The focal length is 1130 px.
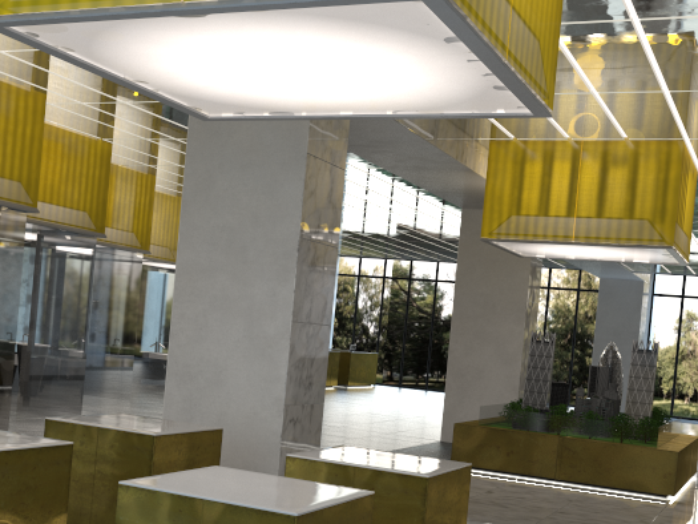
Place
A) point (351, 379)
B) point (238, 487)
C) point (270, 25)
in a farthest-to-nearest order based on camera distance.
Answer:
point (351, 379) > point (238, 487) > point (270, 25)

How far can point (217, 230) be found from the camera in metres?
14.0

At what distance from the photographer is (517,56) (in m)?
8.29

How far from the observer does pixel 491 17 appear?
7.51 metres

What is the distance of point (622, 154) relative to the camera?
67.1 feet

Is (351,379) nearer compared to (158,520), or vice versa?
(158,520)

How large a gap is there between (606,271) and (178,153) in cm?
2343

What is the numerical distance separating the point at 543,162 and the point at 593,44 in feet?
21.6

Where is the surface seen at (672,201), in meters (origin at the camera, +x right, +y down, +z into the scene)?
(5.10, -0.94, 20.16)

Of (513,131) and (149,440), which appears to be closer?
(149,440)

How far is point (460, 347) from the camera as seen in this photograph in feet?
88.7

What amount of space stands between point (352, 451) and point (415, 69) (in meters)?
4.27

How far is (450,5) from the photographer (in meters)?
6.61

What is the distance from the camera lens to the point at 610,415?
22.8m

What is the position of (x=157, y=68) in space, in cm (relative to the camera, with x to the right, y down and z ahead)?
(-144, -147, 858)

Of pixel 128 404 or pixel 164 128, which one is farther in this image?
pixel 128 404

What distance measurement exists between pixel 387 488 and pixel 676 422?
15158 millimetres

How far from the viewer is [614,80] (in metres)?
16.1

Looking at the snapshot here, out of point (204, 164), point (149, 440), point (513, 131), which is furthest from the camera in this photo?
point (513, 131)

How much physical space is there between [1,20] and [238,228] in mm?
6813

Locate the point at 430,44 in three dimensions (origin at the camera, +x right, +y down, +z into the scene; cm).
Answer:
(48, -136, 754)

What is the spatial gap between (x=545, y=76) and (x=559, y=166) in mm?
11702

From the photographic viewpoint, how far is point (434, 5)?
6604mm
